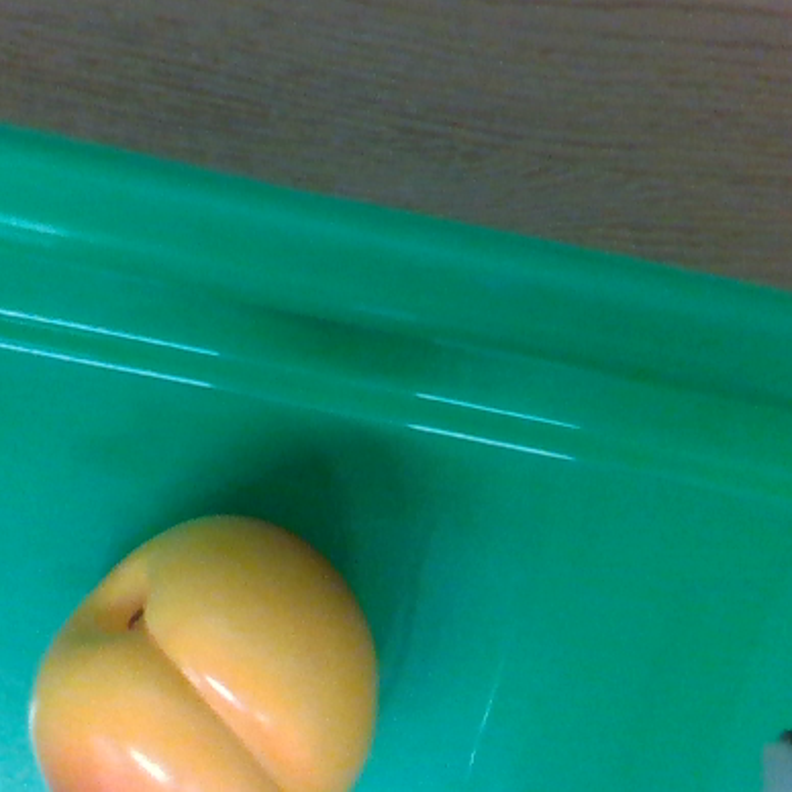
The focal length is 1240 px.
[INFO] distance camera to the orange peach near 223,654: 212 millimetres
